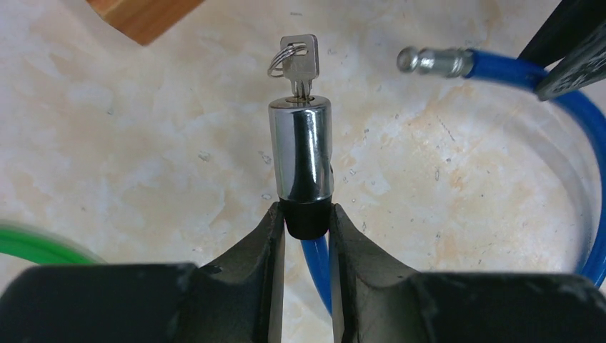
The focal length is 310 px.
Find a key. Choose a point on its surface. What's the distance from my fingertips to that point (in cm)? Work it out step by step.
Where the fingertips would meet: at (308, 211), depth ≈ 14.9 cm
Key: at (301, 66), depth ≈ 12.6 cm
Forward = object depth - fingertip depth = 12.6 - 14.9 = -2.3 cm
Right of the fingertips ≈ -0.3 cm
Down from the fingertips ≈ -6.2 cm
Distance = sqrt(forward^2 + right^2 + down^2) = sqrt((-2.3)^2 + (-0.3)^2 + (-6.2)^2) = 6.6 cm
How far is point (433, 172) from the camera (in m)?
0.210
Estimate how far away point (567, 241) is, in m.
0.224
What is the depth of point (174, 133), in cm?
19.2
